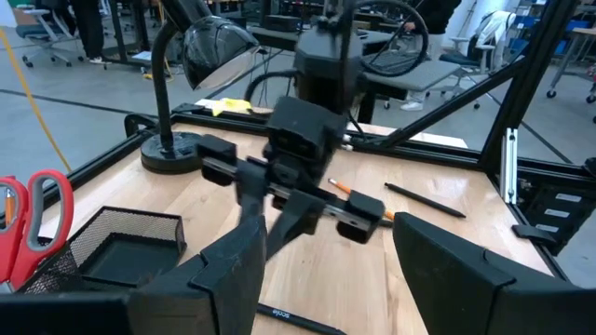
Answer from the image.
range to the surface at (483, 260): 6.8 centimeters
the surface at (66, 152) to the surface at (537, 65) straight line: 271.9 centimeters
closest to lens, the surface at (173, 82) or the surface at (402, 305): the surface at (402, 305)
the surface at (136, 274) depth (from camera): 35.4 centimeters
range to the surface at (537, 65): 53.3 centimeters
